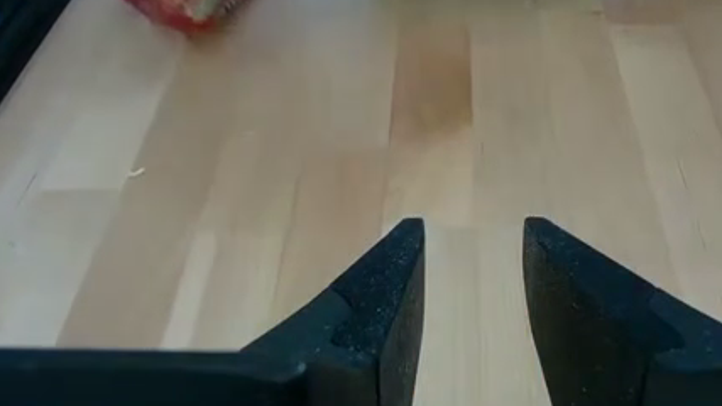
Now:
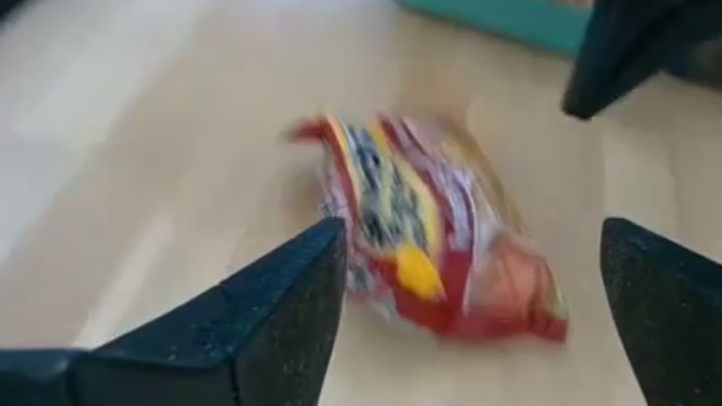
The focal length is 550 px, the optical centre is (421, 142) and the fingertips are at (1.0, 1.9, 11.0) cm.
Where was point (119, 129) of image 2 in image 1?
[142, 160]
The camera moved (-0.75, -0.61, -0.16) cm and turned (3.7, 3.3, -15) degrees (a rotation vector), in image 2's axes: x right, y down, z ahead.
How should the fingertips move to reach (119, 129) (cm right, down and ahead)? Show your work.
In image 1: (142, 160)
Lens distortion: small, but the parallax is too slight for a reliable depth
Estimated depth ≈ 29.6 cm
Right of the camera = (x − centre x) × depth / focal length = (119 − 421) × 29.6 / 550 = -16.3 cm
Down from the camera = (y − centre y) × depth / focal length = (129 − 142) × 29.6 / 550 = -0.7 cm
From the fingertips = (right, down, depth) − fingertips = (-16.3, -0.7, 29.6) − (1.0, 1.9, 11.0) = (-17.3, -2.6, 18.6) cm
Between the fingers? no
